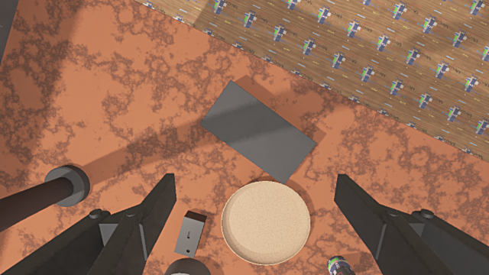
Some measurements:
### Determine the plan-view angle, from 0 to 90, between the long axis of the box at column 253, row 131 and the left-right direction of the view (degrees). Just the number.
36

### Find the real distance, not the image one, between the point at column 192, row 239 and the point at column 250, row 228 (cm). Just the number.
13

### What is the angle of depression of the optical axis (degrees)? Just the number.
83

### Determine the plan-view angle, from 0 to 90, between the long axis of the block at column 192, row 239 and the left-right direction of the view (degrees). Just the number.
73

